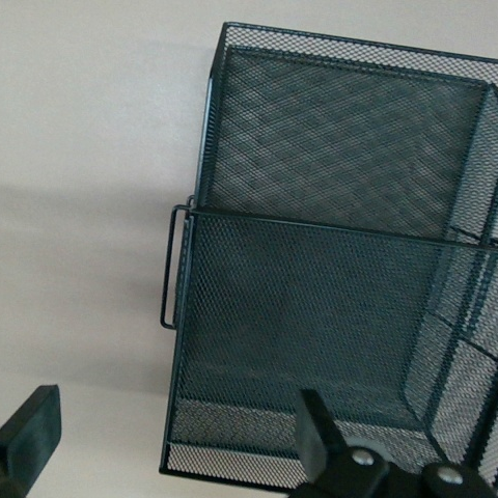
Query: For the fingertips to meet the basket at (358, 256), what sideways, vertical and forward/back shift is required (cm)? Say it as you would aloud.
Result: Right by seventeen centimetres, up by three centimetres and forward by twenty-five centimetres
